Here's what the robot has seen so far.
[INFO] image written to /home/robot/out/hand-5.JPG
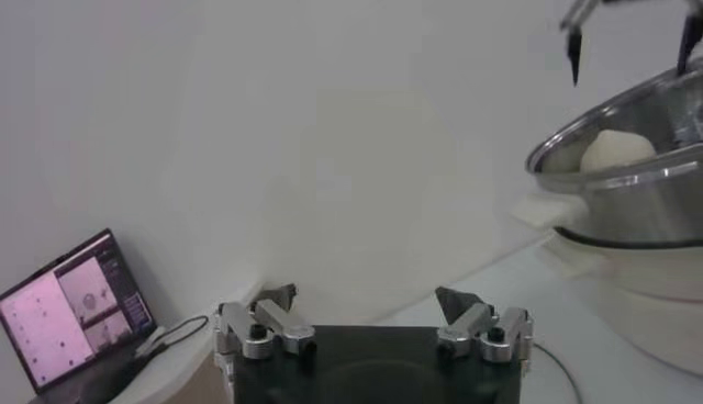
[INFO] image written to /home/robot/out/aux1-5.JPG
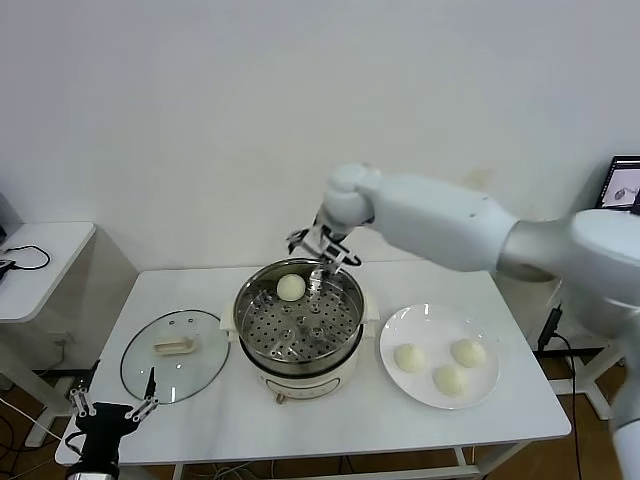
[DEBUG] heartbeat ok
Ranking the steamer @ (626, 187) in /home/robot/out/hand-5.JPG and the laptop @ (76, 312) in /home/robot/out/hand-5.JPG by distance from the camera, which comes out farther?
laptop

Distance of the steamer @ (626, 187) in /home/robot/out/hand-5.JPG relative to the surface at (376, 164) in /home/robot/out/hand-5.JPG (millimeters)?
450

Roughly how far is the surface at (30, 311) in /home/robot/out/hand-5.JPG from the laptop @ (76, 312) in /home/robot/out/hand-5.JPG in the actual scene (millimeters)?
113

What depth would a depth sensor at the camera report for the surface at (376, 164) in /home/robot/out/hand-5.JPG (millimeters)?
691

